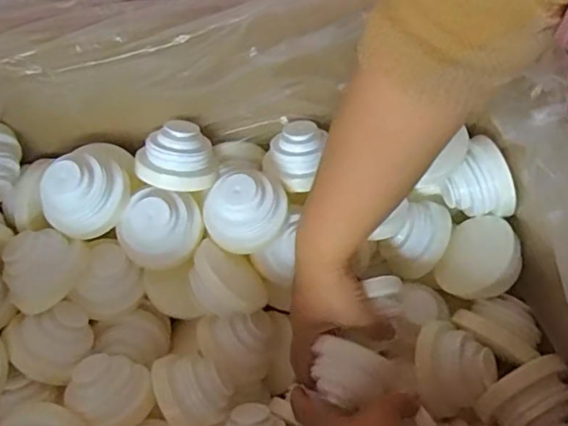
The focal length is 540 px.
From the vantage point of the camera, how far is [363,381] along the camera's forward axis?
0.48 meters

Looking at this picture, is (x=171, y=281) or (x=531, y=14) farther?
(x=171, y=281)

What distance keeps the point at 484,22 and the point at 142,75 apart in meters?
0.26

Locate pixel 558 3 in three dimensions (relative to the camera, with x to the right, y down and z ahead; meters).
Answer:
(0.136, -0.104, 0.281)

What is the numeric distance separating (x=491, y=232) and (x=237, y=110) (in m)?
0.28

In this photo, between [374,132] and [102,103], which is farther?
[102,103]

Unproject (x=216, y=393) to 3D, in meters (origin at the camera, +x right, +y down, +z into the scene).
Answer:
(-0.063, 0.169, 0.503)

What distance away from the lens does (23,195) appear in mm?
544

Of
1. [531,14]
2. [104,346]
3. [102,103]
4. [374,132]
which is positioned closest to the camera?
[531,14]

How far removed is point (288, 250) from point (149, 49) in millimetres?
246

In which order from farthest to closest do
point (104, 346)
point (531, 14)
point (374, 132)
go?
point (104, 346) > point (374, 132) > point (531, 14)

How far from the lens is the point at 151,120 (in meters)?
0.55

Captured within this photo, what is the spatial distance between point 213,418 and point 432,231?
293 mm

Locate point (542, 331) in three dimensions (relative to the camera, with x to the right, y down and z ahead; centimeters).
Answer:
(24.7, 11.3, 53.8)

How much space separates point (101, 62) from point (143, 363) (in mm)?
318

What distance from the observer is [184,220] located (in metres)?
0.53

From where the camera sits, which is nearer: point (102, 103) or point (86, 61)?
point (86, 61)

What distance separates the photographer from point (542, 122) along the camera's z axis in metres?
0.40

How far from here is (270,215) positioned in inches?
20.72

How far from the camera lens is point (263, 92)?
0.53 metres

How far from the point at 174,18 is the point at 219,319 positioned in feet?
0.95

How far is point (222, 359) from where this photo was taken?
525 millimetres

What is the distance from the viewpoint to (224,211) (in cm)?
51.3
